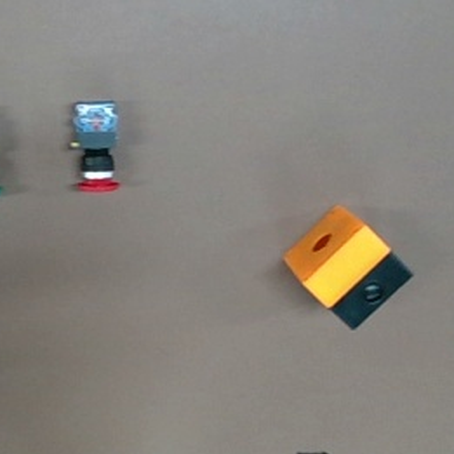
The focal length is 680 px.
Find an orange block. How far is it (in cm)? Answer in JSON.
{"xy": [341, 249], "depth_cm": 56.1}
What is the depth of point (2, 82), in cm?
58.7
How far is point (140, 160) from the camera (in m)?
0.61
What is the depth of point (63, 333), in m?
0.65
